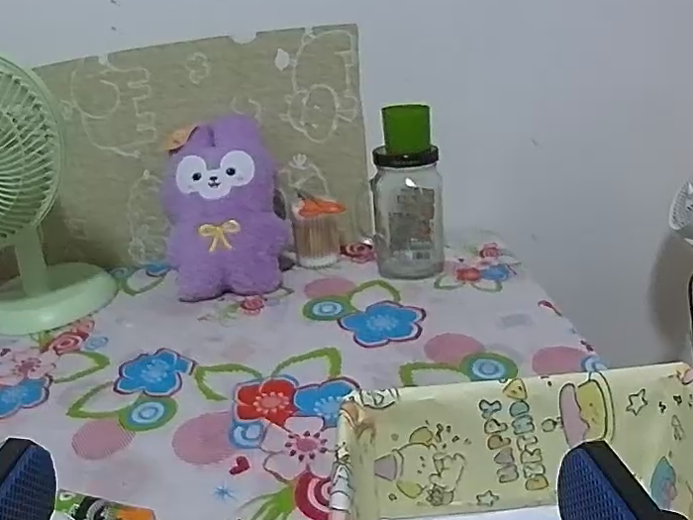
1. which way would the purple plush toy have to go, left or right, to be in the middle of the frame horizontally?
right
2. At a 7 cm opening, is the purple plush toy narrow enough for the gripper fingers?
no
